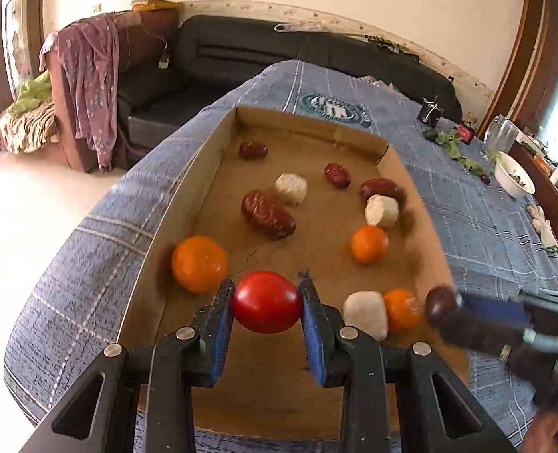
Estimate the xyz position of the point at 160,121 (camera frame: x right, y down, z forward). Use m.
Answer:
(-0.539, -0.483, 0.961)

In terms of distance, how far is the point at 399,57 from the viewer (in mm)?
1041

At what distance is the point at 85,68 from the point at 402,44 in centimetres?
178.5

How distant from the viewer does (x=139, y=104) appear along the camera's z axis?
0.977m

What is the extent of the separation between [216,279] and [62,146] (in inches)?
62.81

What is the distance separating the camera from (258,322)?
0.100 metres

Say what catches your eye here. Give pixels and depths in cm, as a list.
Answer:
- red tomato (267,301): 10.0 cm
- largest orange (200,264): 13.1 cm
- dark fruit (439,306): 9.8 cm
- biggest date (268,214): 17.5 cm

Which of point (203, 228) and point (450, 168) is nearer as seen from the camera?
point (203, 228)

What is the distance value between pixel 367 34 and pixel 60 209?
6.825 ft

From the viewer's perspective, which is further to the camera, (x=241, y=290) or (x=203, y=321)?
(x=241, y=290)

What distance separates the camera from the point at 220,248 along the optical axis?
0.484 feet

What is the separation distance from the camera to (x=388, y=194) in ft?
0.745

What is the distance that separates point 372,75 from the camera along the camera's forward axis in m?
1.091

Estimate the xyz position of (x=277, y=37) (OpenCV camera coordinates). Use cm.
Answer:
(0.3, -104.9, 107.2)

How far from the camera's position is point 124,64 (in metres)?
0.920

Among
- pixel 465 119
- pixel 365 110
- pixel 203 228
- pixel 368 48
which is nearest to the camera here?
pixel 203 228

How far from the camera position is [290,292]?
0.105m

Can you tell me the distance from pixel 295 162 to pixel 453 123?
663 mm
